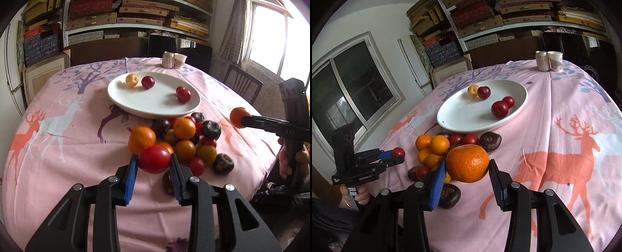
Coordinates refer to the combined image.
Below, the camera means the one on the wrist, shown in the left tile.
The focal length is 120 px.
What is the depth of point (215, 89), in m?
0.45
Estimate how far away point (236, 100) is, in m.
0.41
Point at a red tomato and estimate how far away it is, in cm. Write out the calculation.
Position in the image: (154, 161)
Opposite edges: (137, 159), (170, 159)
Span in pixels = 170 - 137 = 33 px
Actual span ~ 3.1 cm
Depth = focal length * actual span / span in pixels = 120 * 3.1 / 33 = 11.3 cm
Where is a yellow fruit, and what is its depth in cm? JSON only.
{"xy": [132, 80], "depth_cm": 33.5}
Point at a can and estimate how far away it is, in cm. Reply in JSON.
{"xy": [168, 59], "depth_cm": 56.6}
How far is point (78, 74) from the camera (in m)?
0.45
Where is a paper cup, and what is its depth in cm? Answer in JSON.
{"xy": [180, 60], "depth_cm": 57.2}
